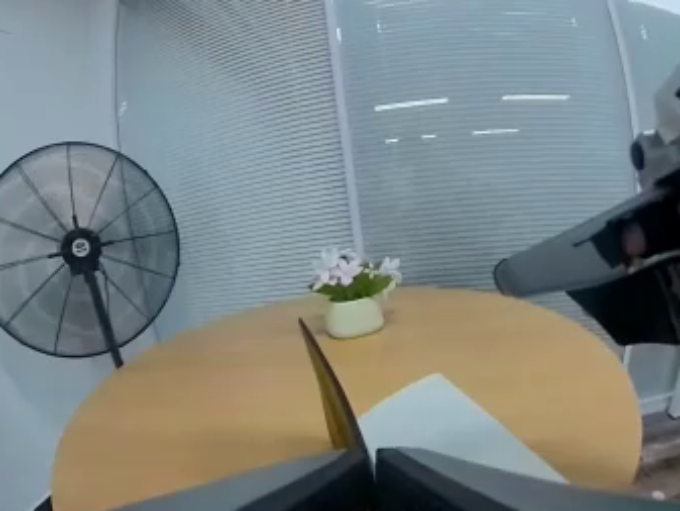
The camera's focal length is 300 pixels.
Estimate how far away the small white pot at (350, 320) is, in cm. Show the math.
True span ≈ 12.0 cm
Edges: (325, 319), (382, 319)
Span in the image = 382 − 325 = 57 px
Distance from the camera = focal length × true span ÷ span in the image = 300 × 12.0 ÷ 57 = 63.2 cm
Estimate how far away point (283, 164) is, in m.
1.077
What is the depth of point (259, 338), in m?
0.672
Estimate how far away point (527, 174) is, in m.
0.980
